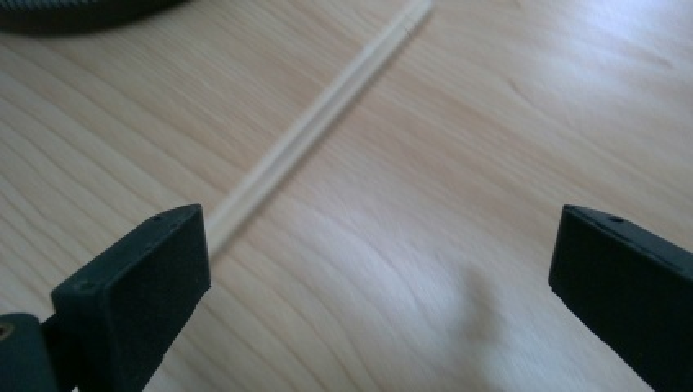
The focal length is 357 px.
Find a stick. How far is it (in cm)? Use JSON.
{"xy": [319, 123], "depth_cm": 15.2}
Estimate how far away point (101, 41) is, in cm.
17.3
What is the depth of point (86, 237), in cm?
13.2
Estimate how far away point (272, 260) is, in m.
0.13
